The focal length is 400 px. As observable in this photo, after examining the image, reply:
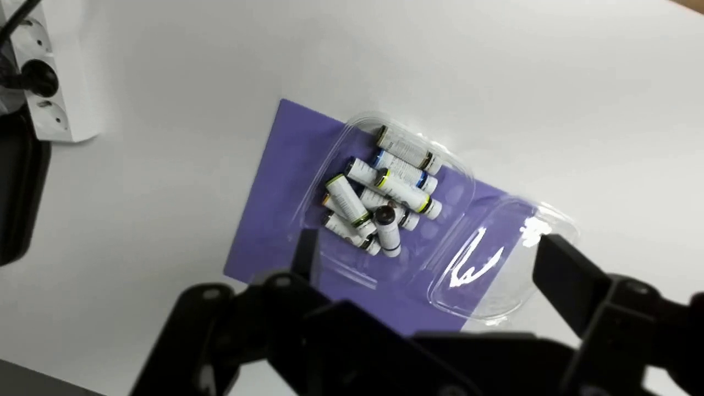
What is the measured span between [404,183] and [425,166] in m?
0.03

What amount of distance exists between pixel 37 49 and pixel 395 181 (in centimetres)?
40.2

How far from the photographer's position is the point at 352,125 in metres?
0.46

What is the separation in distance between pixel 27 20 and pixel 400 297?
0.53 metres

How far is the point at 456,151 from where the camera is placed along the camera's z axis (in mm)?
466

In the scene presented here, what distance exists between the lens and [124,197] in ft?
1.72

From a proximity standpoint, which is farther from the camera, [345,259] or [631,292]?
[345,259]

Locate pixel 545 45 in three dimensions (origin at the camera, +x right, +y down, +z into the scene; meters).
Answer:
(0.197, -0.159, 0.417)

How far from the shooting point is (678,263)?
49.8cm

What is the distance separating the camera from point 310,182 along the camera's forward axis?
49.3 cm

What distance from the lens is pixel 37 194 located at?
0.53 meters

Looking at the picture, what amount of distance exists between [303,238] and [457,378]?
0.276ft

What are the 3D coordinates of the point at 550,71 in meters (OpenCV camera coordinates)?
(0.208, -0.136, 0.426)

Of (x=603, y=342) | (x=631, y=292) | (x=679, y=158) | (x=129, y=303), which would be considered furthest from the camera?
(x=129, y=303)

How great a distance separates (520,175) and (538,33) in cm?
15.3

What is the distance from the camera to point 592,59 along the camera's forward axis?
419 millimetres

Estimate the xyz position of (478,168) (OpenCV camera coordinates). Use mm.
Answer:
(145, -37, 471)

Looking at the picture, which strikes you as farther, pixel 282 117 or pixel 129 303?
pixel 129 303

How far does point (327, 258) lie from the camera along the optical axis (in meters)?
0.53

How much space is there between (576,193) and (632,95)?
118 mm

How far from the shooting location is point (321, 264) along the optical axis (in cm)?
53.7

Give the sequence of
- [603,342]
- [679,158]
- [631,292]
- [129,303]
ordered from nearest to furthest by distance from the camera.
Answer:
[603,342] → [631,292] → [679,158] → [129,303]

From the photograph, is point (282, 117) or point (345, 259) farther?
point (345, 259)
